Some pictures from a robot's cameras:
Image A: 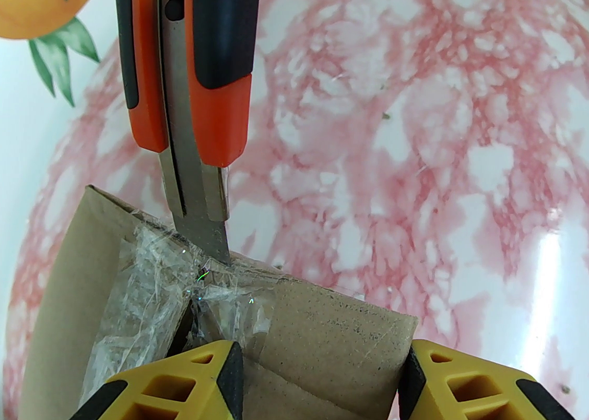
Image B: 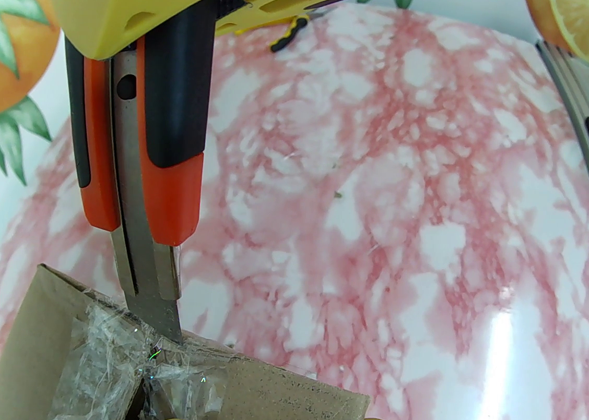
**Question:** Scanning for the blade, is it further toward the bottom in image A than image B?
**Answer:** no

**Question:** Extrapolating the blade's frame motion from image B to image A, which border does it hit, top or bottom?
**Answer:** top

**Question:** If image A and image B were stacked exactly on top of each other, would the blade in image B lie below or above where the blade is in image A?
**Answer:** below

